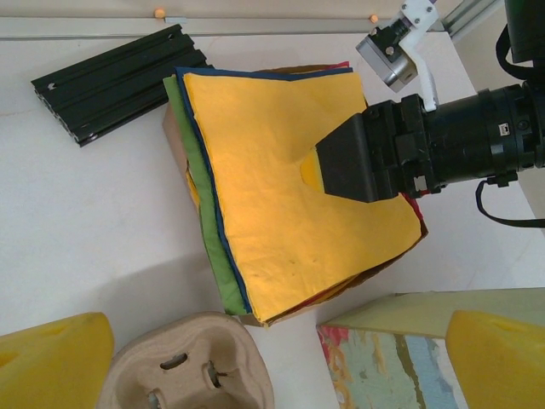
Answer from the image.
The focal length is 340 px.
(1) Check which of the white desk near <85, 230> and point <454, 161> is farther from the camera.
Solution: white desk near <85, 230>
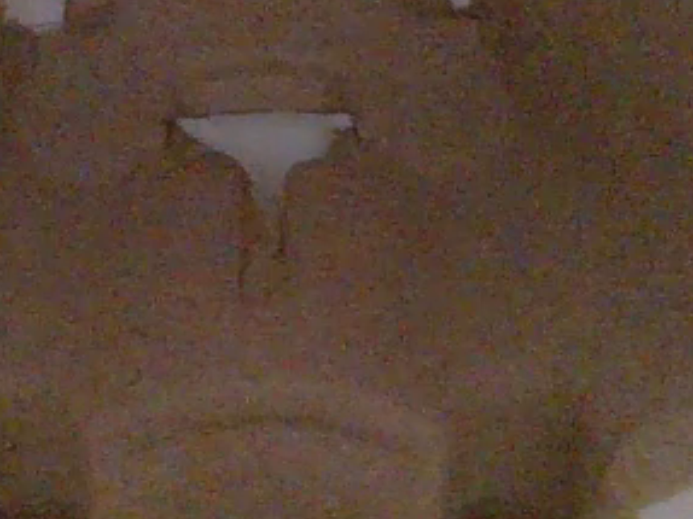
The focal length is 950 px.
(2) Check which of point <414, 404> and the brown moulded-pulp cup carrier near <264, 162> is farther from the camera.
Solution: brown moulded-pulp cup carrier near <264, 162>
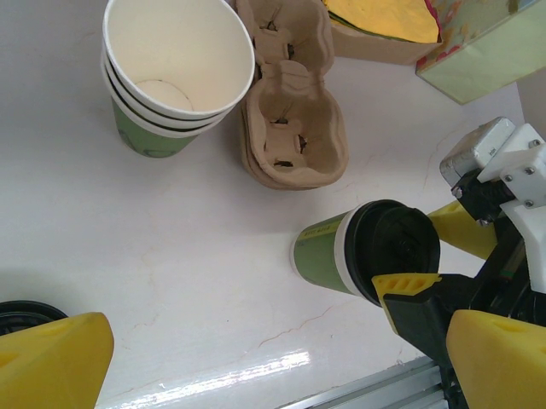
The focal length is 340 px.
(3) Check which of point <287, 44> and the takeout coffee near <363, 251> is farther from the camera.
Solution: point <287, 44>
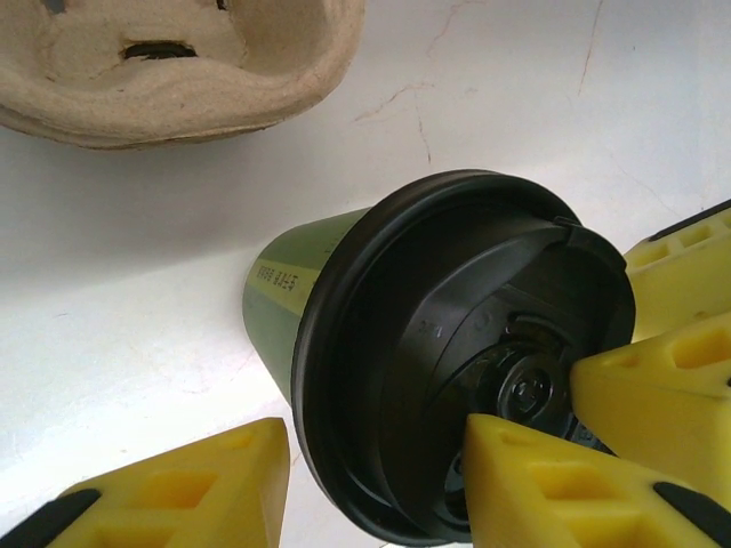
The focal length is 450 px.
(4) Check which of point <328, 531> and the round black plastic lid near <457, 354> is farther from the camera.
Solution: point <328, 531>
